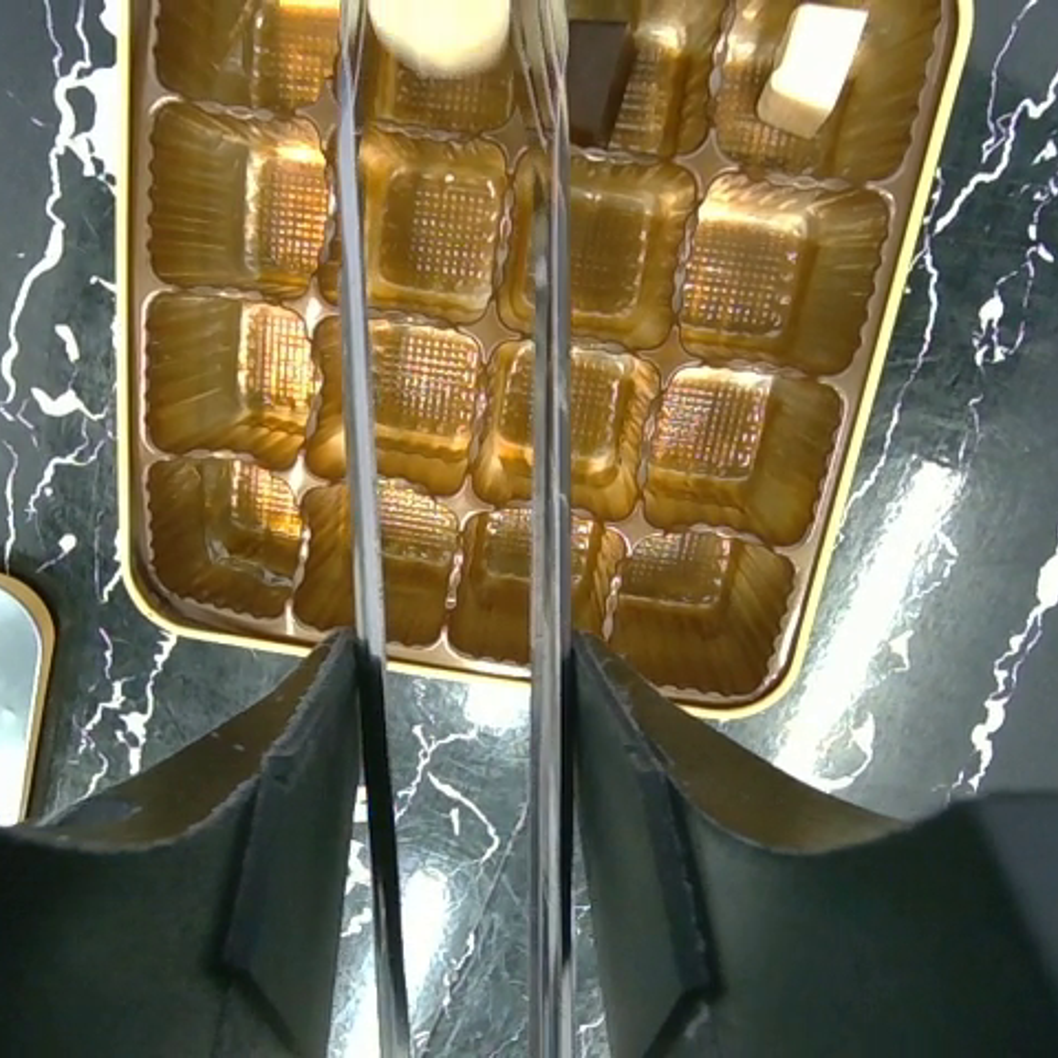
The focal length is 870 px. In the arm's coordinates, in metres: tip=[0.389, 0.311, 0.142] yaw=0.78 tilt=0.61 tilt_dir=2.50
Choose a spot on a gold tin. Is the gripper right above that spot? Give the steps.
Gold tin: at (741, 252)
Spot straight below the gripper: (511, 492)
Error right in the image ≈ 0.062 m
Error up in the image ≈ 0.070 m
Image right, in the arm's axes = (cos(yaw), sin(yaw)) = (cos(0.78), sin(0.78)) = (0.711, 0.703)
Image up, in the arm's axes = (-sin(yaw), cos(yaw)) = (-0.703, 0.711)
Move = error right · image right + error up · image up = 0.062 · (0.711, 0.703) + 0.070 · (-0.703, 0.711) = (-0.005, 0.093) m
Goal = tip + move = (0.389, 0.311) + (-0.005, 0.093) = (0.384, 0.404) m
Distance to move = √((-0.005)² + 0.093²) = 0.093 m
Lined up (within 0.02 m)? 0.093 ≥ 0.02, so no
